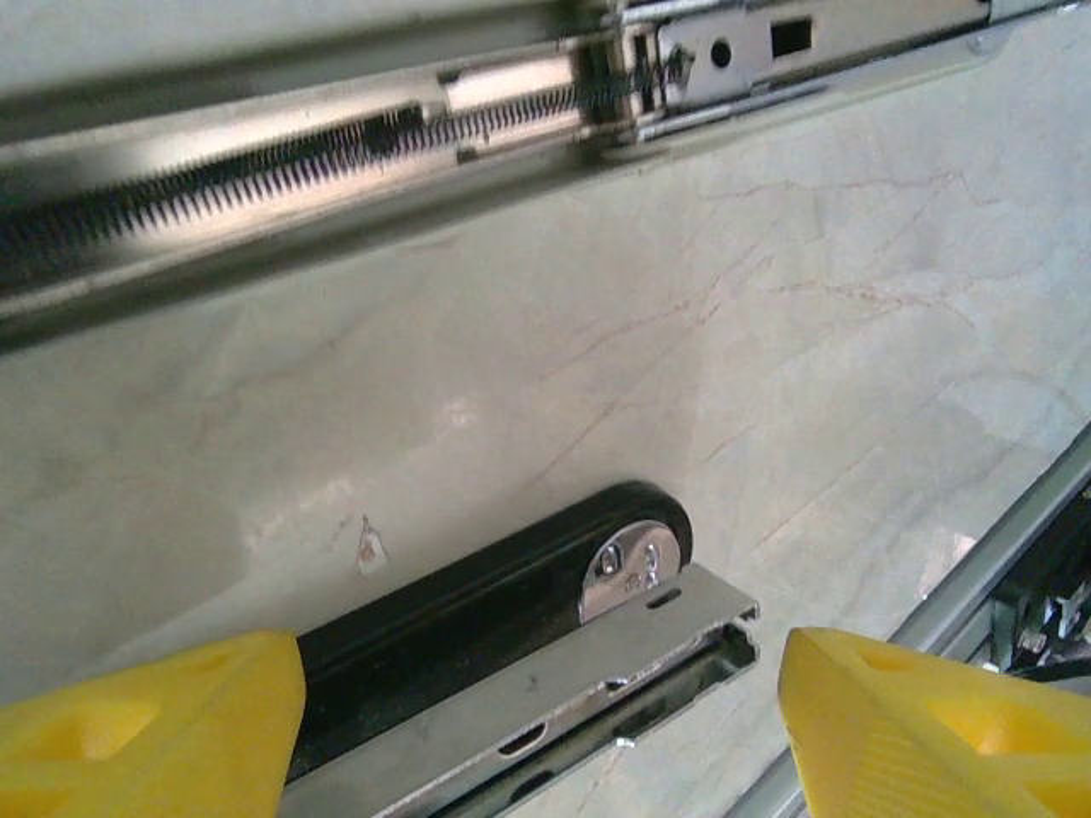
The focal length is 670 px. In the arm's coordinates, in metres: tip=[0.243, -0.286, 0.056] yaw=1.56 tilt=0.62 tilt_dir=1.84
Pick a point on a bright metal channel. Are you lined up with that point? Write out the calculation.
Bright metal channel: pixel (123, 200)
Going straight down, the gripper lands at: (421, 554)
Gap right in the picture: about -0.038 m
Gap up in the picture: about 0.063 m
Picture right, in the arm's axes = (cos(yaw), sin(yaw)) = (cos(1.56), sin(1.56)) = (0.011, 1.000)
Picture up, in the arm's axes = (-sin(yaw), cos(yaw)) = (-1.000, 0.011)
Move = gap right * picture right + gap up * picture up = -0.038 * (0.011, 1.000) + 0.063 * (-1.000, 0.011) = (-0.063, -0.037) m
New position = tip + move = (0.243, -0.286) + (-0.063, -0.037) = (0.180, -0.323) m
Distance to move = sqrt((-0.063)^2 + (-0.037)^2) = 0.073 m
Lined up (within 0.02 m)? 0.073 >= 0.02, so no
